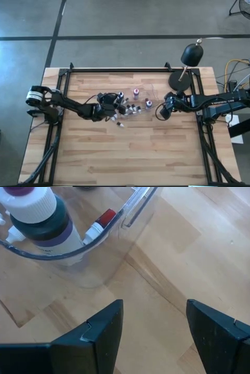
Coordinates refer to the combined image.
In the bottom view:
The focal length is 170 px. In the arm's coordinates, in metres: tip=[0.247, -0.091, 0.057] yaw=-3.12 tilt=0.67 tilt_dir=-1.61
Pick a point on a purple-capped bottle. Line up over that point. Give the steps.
Purple-capped bottle: pixel (38, 213)
Where the gripper would land: (149, 318)
Error right in the image ≈ -0.067 m
Error up in the image ≈ 0.044 m
Image right, in the arm's axes = (cos(yaw), sin(yaw)) = (cos(-3.12), sin(-3.12)) = (-1.000, -0.022)
Image up, in the arm's axes = (-sin(yaw), cos(yaw)) = (0.022, -1.000)
Move = error right × image right + error up × image up = -0.067 × (-1.000, -0.022) + 0.044 × (0.022, -1.000) = (0.068, -0.043) m
Target = tip + move = (0.247, -0.091) + (0.068, -0.043) = (0.315, -0.134) m
Length of the move = √(0.068² + (-0.043)²) = 0.080 m
Lined up before the move (within 0.02 m)? 0.080 ≥ 0.02, so no
